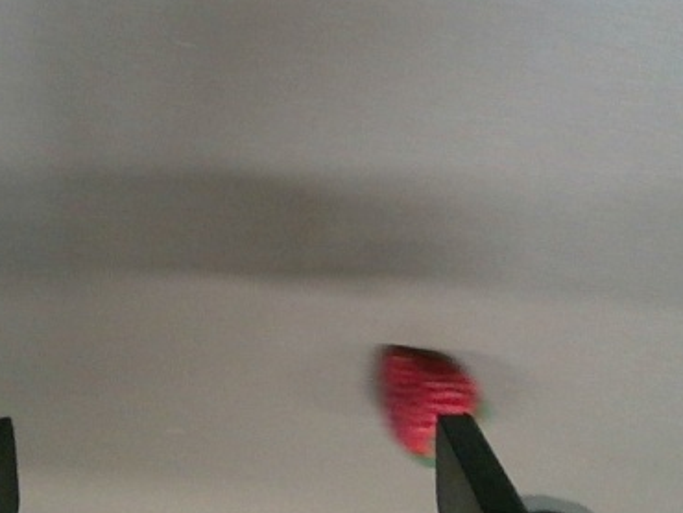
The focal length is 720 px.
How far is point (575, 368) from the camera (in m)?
0.237
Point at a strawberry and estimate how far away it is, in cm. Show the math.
Location: (427, 386)
Edges: (390, 422), (450, 357)
Size in the image = sqrt((450 - 390)^2 + (422 - 357)^2) = 88 px
Physical size: about 3.0 cm
Distance from the camera = focal length * physical size / size in the image = 720 * 3.0 / 88 = 24.5 cm
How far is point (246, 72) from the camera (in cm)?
20.7
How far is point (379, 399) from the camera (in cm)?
25.1
